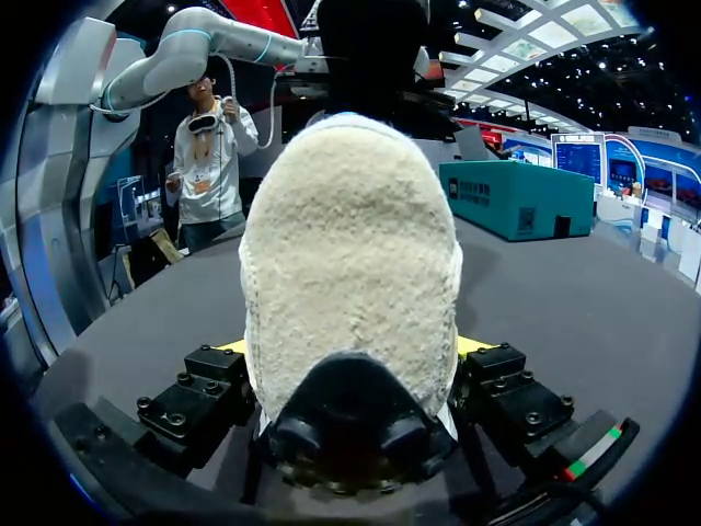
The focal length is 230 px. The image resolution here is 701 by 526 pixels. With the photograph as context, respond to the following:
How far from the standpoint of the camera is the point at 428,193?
6.4 centimetres

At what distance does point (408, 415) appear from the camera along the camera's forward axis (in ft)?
0.160

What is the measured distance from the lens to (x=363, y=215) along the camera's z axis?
62 mm

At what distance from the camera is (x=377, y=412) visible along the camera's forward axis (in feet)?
0.159

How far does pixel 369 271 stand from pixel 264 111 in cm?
283.4

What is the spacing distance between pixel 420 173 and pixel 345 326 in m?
0.048

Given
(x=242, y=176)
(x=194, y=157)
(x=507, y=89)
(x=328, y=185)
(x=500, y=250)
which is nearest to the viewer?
(x=328, y=185)

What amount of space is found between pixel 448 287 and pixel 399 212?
26 mm

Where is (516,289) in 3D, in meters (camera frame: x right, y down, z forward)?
(0.168, 0.039, 0.198)

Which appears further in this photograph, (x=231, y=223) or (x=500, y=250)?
(x=231, y=223)

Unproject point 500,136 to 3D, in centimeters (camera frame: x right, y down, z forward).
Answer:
(349.3, -281.3, 432.6)

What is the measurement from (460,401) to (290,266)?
0.082 m

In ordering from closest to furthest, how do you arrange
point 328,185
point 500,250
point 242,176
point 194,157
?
point 328,185 < point 500,250 < point 194,157 < point 242,176

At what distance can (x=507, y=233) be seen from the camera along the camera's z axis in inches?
13.63

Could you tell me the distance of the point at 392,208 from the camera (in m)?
0.062

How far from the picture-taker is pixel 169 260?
1387 mm

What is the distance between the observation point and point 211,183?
103.7 cm

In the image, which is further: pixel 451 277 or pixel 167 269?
pixel 167 269

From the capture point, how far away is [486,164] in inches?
15.10

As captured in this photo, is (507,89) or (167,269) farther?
(507,89)

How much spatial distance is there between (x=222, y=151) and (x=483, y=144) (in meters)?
1.235

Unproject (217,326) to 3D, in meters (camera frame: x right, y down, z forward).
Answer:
(-0.125, 0.067, 0.176)

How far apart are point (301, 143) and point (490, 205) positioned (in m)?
0.440
